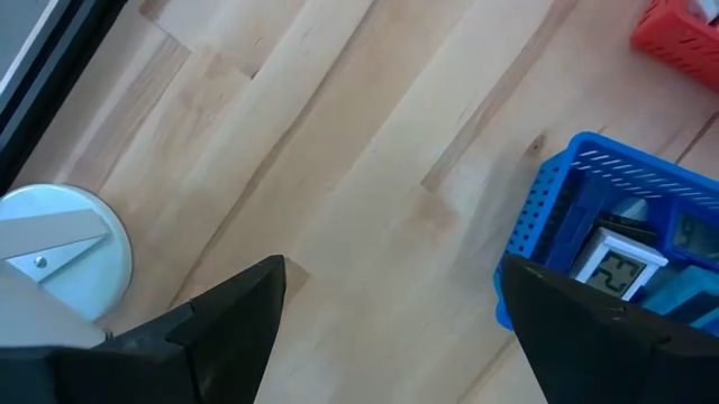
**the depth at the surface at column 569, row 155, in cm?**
18.9 centimetres

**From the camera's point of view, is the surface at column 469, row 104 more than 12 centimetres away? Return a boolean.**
True

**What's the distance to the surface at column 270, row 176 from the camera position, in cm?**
25.1 centimetres

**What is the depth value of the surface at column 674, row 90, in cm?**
24.0 centimetres

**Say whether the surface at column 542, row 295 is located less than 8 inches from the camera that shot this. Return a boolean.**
True

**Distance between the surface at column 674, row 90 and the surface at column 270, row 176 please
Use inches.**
11.0 inches

